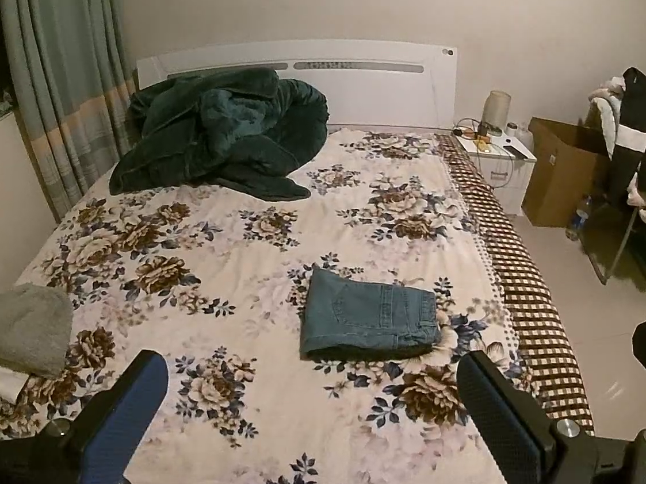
Along its longest axis, the blue jeans measure 317 mm.
The depth at the blue jeans is 796 mm.
Measured from the camera, the nightstand is 1683 mm away.
